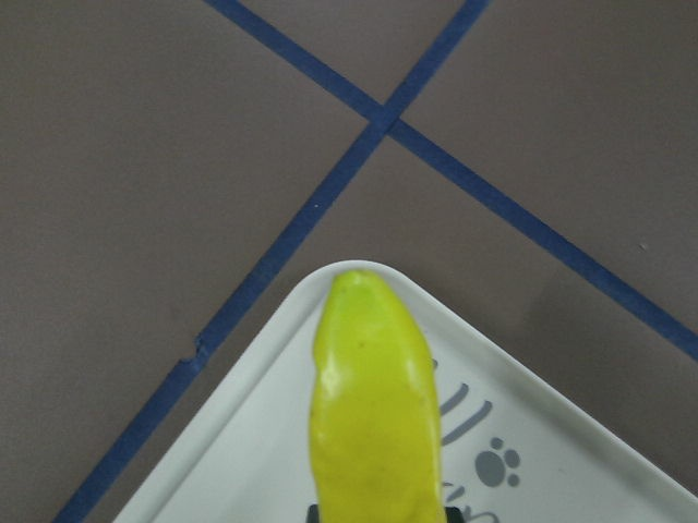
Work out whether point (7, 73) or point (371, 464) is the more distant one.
Point (7, 73).
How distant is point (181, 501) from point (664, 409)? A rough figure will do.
208 mm.
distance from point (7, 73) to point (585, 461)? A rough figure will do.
312 mm.
